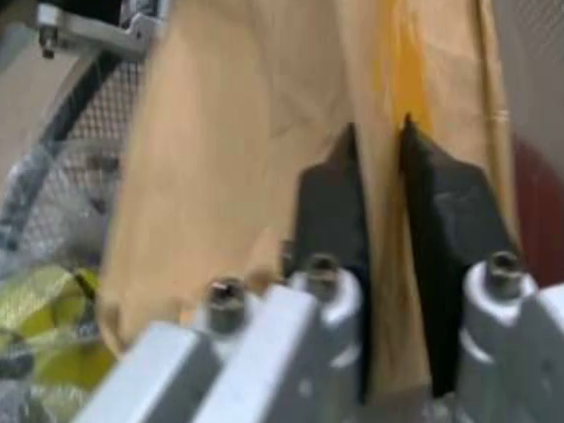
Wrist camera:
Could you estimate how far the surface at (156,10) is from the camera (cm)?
about 19.6 centimetres
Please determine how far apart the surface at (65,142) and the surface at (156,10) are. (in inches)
about 2.2 inches
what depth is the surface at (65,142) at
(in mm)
about 206 millimetres
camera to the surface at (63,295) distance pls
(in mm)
about 172 millimetres
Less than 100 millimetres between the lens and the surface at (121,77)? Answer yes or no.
no
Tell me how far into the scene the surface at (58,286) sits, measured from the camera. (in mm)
about 173 millimetres
